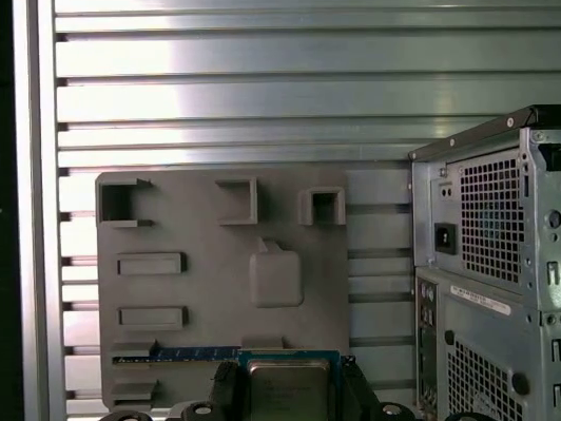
### Which one is more distant from the lens: the cpu near (288, 403) or the point at (124, 134)? Tell me briefly.
The point at (124, 134).

### Which one is more distant from the lens: the point at (273, 270) or the memory stick near (192, 353)? Tell me briefly.
The memory stick near (192, 353).

### Work out how far the point at (374, 71) is from the camera's viewpoint. Tell me briefly.
About 14.9 inches from the camera.

### Tell me how far into the scene the grey holder block near (213, 306) sits, measured from the camera. Tell me briefly.
It's 14.3 inches away.

